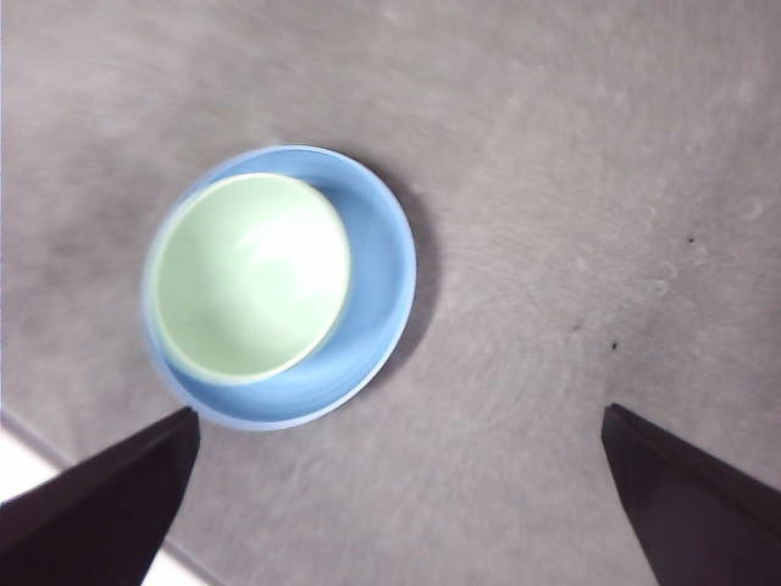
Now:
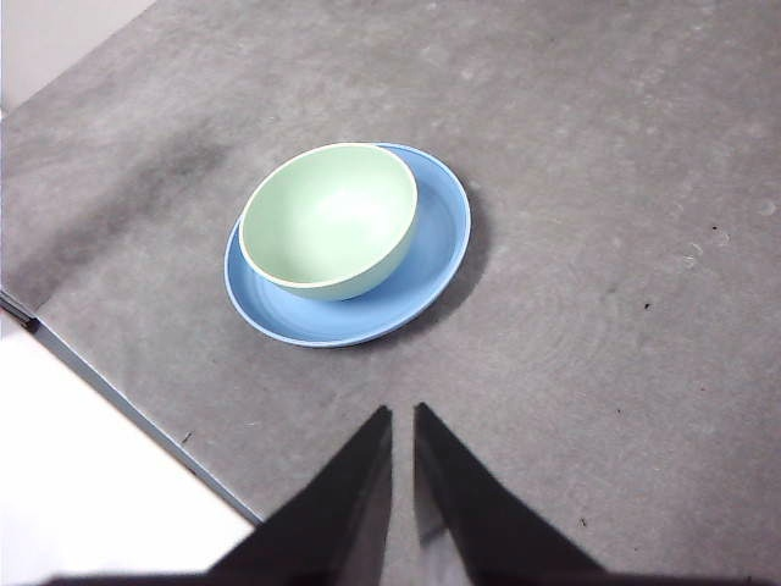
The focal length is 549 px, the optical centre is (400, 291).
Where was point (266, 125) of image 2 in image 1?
[160, 105]
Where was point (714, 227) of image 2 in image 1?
[691, 239]
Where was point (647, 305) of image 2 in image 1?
[615, 345]
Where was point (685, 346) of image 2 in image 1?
[654, 394]
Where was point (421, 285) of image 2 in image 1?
[369, 332]
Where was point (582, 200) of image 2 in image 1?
[541, 206]
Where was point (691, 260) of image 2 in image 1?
[663, 285]
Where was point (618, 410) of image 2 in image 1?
[584, 472]
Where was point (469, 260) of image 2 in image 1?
[418, 294]
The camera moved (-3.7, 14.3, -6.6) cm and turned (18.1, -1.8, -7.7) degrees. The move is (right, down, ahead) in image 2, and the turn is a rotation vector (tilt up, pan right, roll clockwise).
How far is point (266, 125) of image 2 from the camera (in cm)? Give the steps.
In image 1: (160, 105)
Lens distortion: small
Without the rotation = (160, 105) rotated by (-18.1, 1.8, 7.7) degrees = (208, 259)
Disparity in y = 259 - 125 = 134 px
Pixels from centre = 259 - 291 = -32 px
Depth = (focal length * move down - pixels from centre * move ahead) / disparity = (549 * 14.3 - (-32) * (-6.6)) / 134 = (7850.7 - 211.2) / 134 = 7639.5 / 134 = 57.0 cm
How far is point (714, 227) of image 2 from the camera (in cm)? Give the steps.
In image 1: (691, 239)
Lens distortion: small
Without the rotation = (691, 239) rotated by (-18.1, 1.8, 7.7) degrees = (716, 458)
Disparity in y = 458 - 227 = 231 px
Pixels from centre = 458 - 291 = 167 px
Depth = (focal length * move down - pixels from centre * move ahead) / disparity = (549 * 14.3 - 167 * (-6.6)) / 231 = (7850.7 - (-1102.2)) / 231 = 8952.9 / 231 = 38.8 cm
